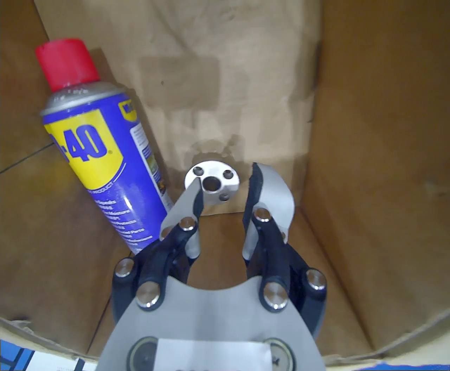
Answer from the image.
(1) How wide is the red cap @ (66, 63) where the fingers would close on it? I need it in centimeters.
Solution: Probably around 3.1 centimeters.
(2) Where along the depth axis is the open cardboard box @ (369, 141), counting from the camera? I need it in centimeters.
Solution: 9.2 centimeters or so.
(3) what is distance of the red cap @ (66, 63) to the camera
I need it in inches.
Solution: I'd say 3.9 inches.
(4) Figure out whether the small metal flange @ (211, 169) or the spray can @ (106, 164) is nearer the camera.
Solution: The spray can is closest.
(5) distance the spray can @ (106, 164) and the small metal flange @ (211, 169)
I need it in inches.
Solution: About 3.6 inches.
